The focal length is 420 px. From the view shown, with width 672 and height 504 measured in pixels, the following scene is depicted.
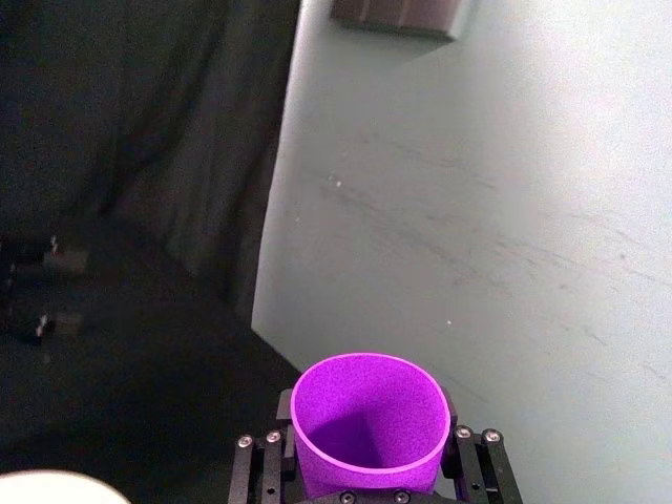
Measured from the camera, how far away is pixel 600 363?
0.57 m

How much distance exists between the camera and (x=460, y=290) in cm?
69.3

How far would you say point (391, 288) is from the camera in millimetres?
783

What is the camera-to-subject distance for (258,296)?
1052 mm

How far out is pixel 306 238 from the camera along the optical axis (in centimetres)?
92.3

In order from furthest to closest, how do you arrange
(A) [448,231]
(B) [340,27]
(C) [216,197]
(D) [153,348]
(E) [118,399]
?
(C) [216,197]
(B) [340,27]
(A) [448,231]
(D) [153,348]
(E) [118,399]

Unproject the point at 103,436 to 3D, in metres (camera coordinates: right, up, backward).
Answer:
(-0.212, -0.168, -0.375)

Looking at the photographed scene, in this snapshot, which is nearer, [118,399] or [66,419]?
[66,419]

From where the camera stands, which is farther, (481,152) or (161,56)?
(161,56)

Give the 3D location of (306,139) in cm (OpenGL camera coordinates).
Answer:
(-6.4, 24.8, -90.4)

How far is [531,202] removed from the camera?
24.03 inches

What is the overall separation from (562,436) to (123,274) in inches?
27.51

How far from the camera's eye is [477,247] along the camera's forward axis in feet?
2.19

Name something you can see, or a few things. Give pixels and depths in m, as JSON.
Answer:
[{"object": "dark curtain", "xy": [126, 127], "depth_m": 0.778}, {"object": "cup", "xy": [368, 427], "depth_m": 0.163}]

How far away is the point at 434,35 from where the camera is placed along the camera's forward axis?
67.9cm

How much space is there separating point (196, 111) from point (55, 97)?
24.3cm

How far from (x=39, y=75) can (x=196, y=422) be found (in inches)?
24.67

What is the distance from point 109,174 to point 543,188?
77.2cm
